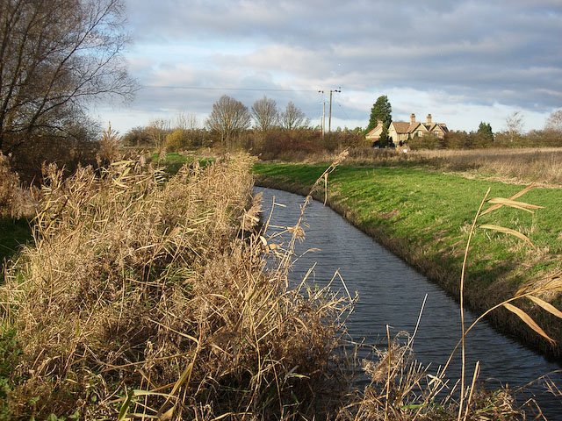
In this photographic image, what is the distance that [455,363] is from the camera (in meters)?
5.97

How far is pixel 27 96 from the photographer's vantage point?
50.1ft

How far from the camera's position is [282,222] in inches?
578

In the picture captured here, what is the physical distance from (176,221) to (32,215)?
456cm

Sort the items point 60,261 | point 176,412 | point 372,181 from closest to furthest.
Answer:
1. point 176,412
2. point 60,261
3. point 372,181

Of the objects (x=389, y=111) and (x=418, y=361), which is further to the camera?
(x=389, y=111)

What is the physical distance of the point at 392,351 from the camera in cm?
344

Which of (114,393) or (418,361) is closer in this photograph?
(114,393)

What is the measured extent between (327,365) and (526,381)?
104 inches

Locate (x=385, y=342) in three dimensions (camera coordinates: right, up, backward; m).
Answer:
(1.27, -1.60, -6.25)

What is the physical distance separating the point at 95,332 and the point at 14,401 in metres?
0.78

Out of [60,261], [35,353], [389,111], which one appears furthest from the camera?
[389,111]

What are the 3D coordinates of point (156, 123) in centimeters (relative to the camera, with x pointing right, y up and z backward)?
(-416, 292, -1725)

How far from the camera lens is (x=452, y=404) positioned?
3699mm

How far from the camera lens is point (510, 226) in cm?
1059

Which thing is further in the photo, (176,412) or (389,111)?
(389,111)

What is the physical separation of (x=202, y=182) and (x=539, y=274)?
540 cm

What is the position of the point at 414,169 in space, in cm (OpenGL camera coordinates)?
(769, 234, -2961)

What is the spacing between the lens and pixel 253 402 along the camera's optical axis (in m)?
3.56

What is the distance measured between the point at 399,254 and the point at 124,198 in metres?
6.88

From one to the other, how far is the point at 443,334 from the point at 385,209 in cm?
962

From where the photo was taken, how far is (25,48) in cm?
1494

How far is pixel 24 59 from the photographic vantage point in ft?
49.5
